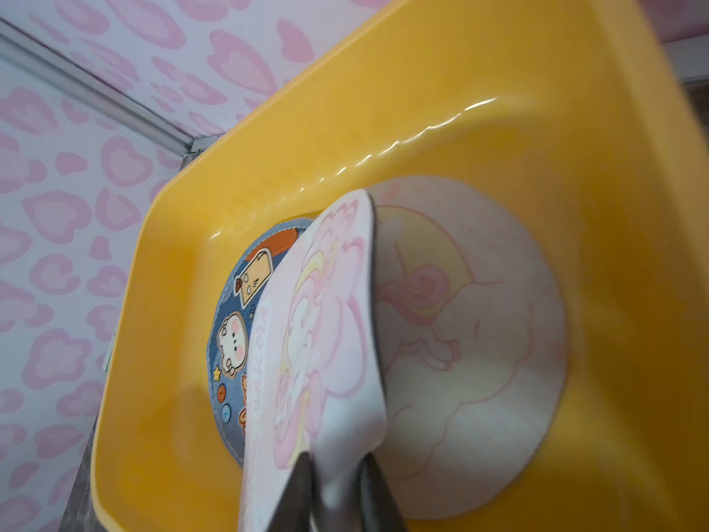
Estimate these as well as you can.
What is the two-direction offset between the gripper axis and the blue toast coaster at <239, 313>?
Left: 3.3in, down: 2.5in

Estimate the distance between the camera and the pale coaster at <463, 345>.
5.6in

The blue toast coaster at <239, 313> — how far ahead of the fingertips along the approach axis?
6.0in

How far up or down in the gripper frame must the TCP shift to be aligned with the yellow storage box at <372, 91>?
Up: 3.7in

